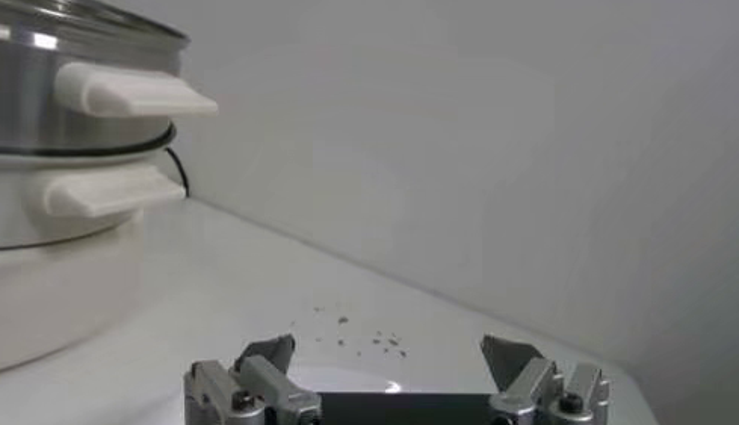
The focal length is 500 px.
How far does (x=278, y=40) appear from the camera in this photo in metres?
0.605

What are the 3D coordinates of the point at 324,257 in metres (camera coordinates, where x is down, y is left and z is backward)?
(0.058, 0.058, -0.628)

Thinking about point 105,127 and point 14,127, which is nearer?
point 14,127

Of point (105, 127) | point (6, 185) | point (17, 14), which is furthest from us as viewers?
point (105, 127)

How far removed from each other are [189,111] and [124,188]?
5.9 centimetres

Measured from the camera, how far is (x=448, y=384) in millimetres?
447

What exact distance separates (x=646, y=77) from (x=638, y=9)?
67 millimetres

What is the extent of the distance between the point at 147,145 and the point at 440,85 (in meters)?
0.343

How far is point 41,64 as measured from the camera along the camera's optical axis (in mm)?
240

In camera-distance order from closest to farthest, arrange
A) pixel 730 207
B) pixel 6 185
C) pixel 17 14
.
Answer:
pixel 17 14 → pixel 6 185 → pixel 730 207

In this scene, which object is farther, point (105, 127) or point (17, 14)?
point (105, 127)

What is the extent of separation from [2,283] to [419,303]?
418mm

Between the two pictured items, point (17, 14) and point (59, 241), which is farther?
point (59, 241)

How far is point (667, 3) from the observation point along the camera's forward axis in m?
0.489

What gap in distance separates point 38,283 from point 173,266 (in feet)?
0.675

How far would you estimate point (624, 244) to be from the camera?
1.802 ft

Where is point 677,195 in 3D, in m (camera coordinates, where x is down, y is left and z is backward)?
(-0.018, -0.327, -0.525)

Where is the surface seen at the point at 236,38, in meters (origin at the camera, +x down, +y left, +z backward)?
(-0.215, 0.165, -0.617)

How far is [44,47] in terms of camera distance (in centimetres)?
23.9

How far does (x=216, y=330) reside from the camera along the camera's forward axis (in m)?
0.416

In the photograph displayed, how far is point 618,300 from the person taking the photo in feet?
1.851

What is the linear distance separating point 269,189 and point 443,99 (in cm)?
25.0

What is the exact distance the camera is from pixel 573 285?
1.883 ft
